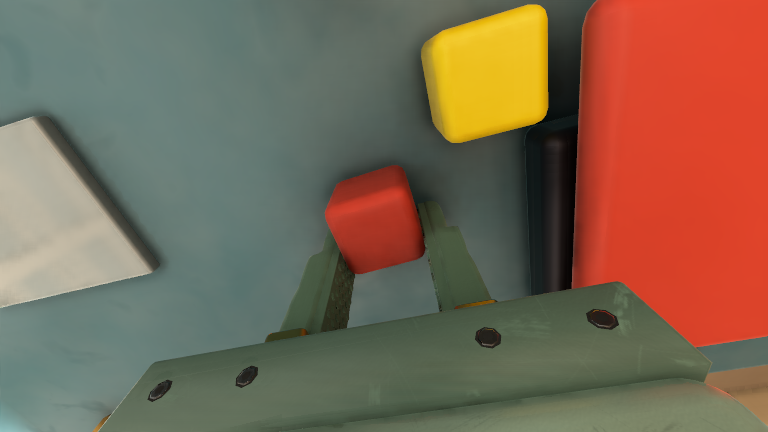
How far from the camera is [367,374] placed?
0.055 metres

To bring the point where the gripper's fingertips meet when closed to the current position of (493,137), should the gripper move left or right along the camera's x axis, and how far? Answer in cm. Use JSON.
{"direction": "right", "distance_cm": 4.8}

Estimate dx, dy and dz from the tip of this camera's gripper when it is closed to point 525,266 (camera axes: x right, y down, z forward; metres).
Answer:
(0.079, 0.023, 0.011)

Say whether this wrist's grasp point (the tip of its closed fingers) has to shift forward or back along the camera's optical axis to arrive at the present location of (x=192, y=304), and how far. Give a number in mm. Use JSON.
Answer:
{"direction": "forward", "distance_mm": 26}

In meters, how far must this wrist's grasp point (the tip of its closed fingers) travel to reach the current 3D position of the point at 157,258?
0.131

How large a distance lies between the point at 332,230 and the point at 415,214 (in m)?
0.034

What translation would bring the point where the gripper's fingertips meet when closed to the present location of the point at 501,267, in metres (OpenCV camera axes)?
(0.065, 0.023, 0.012)

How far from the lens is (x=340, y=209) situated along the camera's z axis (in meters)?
0.111

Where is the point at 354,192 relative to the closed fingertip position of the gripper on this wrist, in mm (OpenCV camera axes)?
(-13, -15, -36)

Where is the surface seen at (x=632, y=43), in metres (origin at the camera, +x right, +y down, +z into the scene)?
(0.065, -0.045, 0.076)

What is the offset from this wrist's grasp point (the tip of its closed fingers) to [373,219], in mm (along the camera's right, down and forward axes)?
(-6, -5, -42)

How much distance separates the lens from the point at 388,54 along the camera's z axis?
0.382 ft

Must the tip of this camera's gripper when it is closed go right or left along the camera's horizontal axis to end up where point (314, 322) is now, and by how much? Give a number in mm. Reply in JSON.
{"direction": "left", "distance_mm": 23}

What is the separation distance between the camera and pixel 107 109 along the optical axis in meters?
0.127

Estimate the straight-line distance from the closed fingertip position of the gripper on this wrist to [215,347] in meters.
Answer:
0.149

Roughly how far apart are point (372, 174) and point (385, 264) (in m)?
0.040

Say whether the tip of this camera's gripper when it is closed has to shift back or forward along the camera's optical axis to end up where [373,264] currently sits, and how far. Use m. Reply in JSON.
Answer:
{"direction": "back", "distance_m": 0.032}

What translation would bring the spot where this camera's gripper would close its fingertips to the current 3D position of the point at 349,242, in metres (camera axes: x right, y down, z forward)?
(-0.015, 0.005, -0.037)

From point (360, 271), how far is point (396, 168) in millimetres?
48

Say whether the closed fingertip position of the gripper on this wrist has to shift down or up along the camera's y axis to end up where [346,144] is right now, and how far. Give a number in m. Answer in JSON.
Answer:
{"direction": "up", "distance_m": 0.039}
